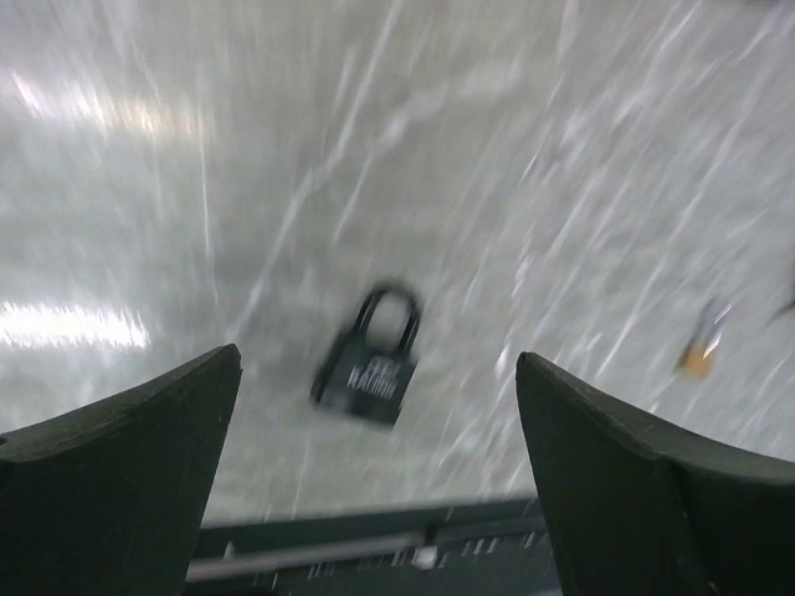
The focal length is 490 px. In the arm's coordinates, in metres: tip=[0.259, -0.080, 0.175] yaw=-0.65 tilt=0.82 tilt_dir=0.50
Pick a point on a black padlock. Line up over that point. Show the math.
Black padlock: at (363, 378)
Going straight down, the gripper lands at: (282, 293)
Gap right in the picture ~ 0.043 m
Gap up in the picture ~ -0.050 m
Picture right, in the arm's axes = (cos(yaw), sin(yaw)) = (cos(-0.65), sin(-0.65)) = (0.796, -0.605)
Picture up, in the arm's axes = (-sin(yaw), cos(yaw)) = (0.605, 0.796)
Move = gap right * picture right + gap up * picture up = 0.043 * (0.796, -0.605) + (-0.050) * (0.605, 0.796) = (0.004, -0.066) m
Target = tip + move = (0.259, -0.080) + (0.004, -0.066) = (0.263, -0.146) m
Distance to move = sqrt(0.004**2 + (-0.066)**2) = 0.066 m
Lined up before moving (within 0.02 m)? 0.066 >= 0.02, so no
